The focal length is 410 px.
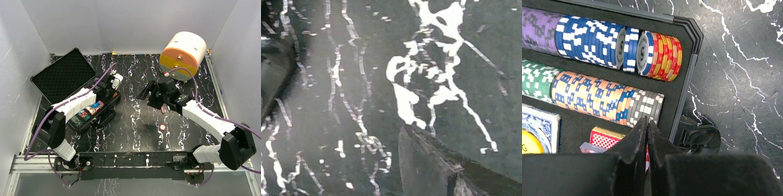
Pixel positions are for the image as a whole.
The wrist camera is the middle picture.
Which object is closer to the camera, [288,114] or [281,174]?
[288,114]

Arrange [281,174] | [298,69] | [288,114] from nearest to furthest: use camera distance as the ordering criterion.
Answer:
1. [298,69]
2. [288,114]
3. [281,174]

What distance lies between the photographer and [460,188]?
0.296 ft

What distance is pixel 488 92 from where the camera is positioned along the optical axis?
0.867 feet

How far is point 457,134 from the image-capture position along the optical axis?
0.936 feet

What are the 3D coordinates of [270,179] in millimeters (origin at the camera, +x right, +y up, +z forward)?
(-131, -89, 428)

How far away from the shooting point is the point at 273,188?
1.408 feet

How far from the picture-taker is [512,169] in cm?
27.1

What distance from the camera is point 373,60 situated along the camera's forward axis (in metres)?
0.305

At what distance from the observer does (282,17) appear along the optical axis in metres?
0.344

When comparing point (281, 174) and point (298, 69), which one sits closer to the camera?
point (298, 69)

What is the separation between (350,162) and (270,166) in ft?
0.390

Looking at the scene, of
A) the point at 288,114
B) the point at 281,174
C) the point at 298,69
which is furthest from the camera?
the point at 281,174

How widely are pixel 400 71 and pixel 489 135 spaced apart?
0.240 ft

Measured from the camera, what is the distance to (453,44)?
26.7 centimetres

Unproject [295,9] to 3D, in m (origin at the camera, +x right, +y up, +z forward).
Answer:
(-0.081, 0.074, 0.332)

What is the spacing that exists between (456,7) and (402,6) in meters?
0.037

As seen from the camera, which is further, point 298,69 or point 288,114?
point 288,114

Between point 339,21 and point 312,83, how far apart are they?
0.065 meters

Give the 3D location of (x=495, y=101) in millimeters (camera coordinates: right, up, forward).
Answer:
(62, -2, 264)

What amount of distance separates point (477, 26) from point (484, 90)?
0.130 ft

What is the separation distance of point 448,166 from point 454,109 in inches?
7.08

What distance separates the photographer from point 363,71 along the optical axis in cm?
31.3
